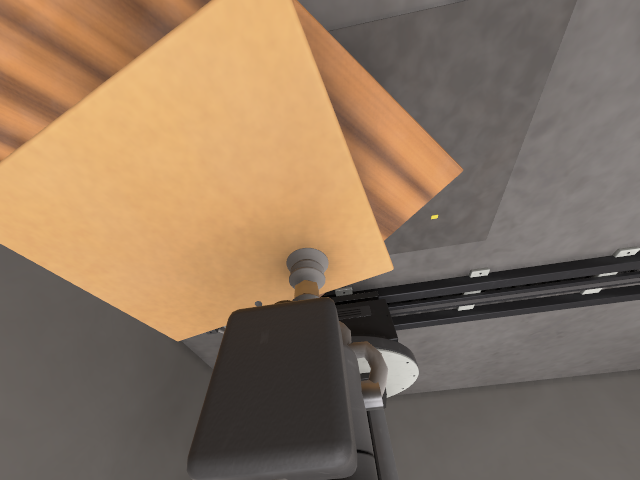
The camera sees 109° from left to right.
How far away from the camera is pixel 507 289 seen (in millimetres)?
828

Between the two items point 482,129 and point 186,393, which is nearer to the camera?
point 482,129

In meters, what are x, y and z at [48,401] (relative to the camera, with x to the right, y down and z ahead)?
(-0.638, 0.379, 0.536)

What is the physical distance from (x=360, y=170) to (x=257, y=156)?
150mm

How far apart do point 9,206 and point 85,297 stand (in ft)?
2.537

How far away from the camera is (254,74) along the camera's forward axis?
0.078 meters

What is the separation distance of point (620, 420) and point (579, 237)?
1461 mm

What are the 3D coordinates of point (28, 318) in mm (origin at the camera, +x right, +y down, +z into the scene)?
(-670, 180, 525)

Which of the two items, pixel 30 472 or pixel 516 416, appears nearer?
pixel 30 472

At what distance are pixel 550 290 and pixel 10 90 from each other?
1282 millimetres

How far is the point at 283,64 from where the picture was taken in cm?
7.7

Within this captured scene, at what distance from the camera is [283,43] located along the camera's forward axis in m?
0.073

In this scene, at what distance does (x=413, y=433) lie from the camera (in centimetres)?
137.7

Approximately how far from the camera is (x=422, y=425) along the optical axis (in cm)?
139.8

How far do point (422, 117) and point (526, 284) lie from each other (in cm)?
78.2

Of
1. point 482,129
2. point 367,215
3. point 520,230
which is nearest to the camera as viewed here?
point 367,215

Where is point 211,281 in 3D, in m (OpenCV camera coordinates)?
(-0.067, 0.026, 0.142)

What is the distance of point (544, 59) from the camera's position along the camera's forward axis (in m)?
0.416

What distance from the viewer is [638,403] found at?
4.317 feet

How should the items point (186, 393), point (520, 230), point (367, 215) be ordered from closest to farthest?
point (367, 215) → point (520, 230) → point (186, 393)

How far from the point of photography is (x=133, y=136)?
8.8 centimetres

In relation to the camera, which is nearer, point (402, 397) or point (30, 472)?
point (30, 472)

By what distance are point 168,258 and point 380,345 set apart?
22.98 inches
